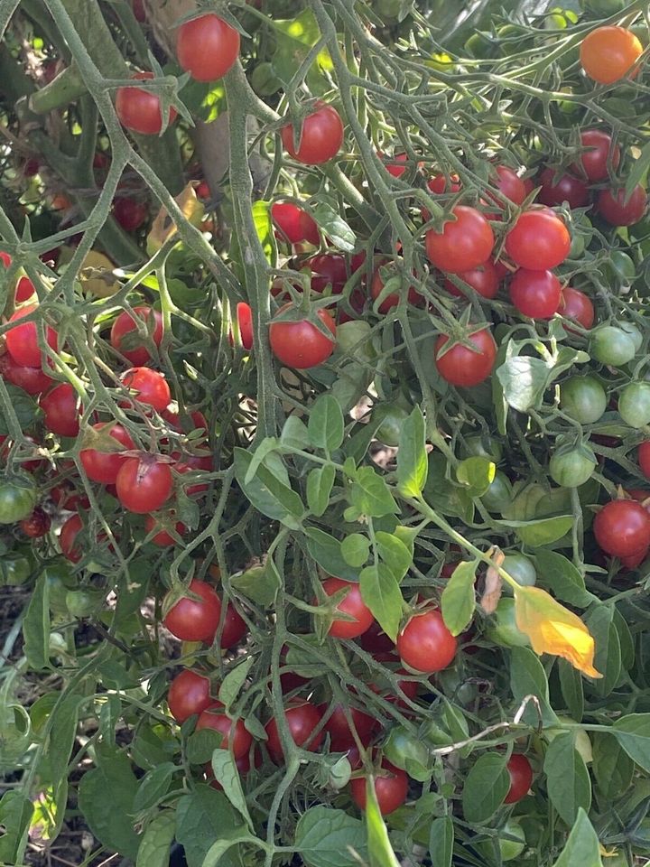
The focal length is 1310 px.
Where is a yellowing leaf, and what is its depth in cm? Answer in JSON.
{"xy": [554, 629], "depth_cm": 44.4}
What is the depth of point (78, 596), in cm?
58.8
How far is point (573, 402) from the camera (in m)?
0.519
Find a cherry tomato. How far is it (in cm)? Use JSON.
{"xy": [301, 340], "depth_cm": 51.1}
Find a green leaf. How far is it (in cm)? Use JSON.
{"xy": [111, 802], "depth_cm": 56.3}
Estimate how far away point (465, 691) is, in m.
0.533
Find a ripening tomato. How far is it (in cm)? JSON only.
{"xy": [460, 241], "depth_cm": 49.2}
